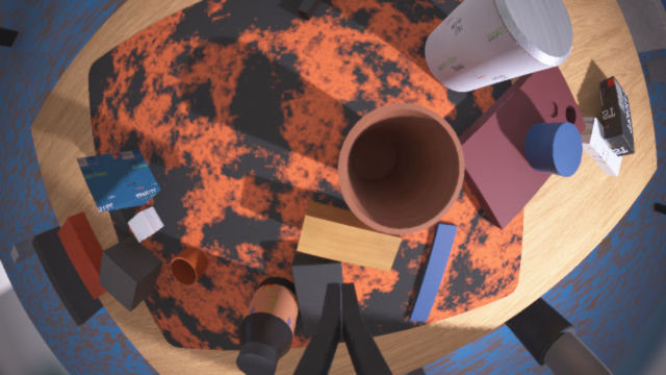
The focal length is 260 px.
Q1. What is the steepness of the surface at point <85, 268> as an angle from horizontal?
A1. 0°

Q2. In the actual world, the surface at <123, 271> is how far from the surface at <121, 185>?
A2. 89 mm

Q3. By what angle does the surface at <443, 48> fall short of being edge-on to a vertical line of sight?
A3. 0°

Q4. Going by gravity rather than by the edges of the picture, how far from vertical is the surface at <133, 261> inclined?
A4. 0°

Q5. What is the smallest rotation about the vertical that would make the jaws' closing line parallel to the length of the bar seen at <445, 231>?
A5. 80°

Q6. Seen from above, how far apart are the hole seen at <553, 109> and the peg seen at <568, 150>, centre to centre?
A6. 46 mm

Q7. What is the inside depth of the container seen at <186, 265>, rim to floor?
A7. 26 mm

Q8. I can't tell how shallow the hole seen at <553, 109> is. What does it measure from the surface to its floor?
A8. 3 mm

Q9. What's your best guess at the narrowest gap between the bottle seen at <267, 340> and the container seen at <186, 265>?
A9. 57 mm

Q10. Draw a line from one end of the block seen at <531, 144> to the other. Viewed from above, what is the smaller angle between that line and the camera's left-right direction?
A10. 41°

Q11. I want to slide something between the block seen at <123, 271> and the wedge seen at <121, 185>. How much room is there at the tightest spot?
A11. 48 mm

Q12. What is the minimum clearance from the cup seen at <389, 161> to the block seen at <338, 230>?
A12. 25 mm

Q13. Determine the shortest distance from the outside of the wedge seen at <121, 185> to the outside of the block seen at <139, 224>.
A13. 8 mm

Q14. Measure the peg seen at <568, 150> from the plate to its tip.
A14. 40 mm

